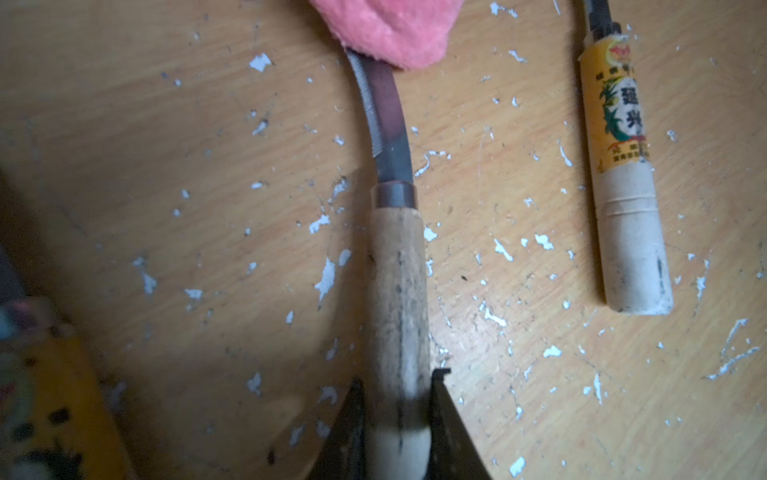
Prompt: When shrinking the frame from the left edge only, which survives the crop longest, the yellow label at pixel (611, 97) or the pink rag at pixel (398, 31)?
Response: The yellow label.

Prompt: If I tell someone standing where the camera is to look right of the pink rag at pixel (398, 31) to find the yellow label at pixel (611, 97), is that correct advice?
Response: Yes.

